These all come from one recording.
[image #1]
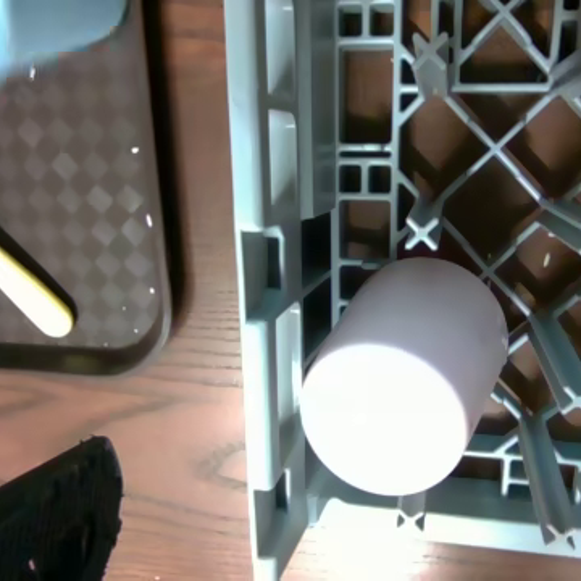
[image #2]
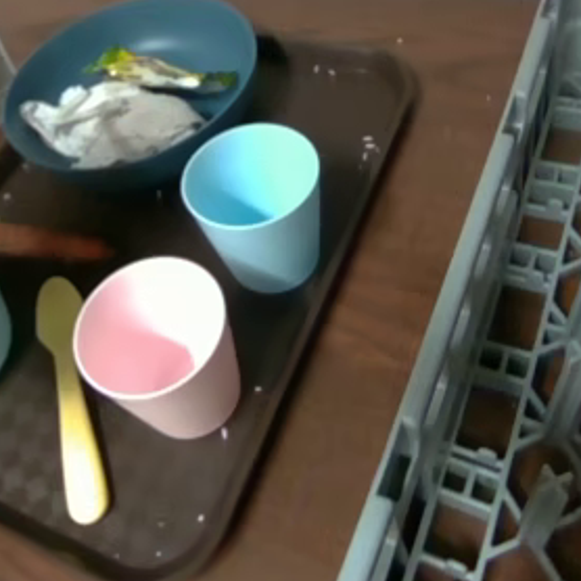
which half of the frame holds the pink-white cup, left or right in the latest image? left
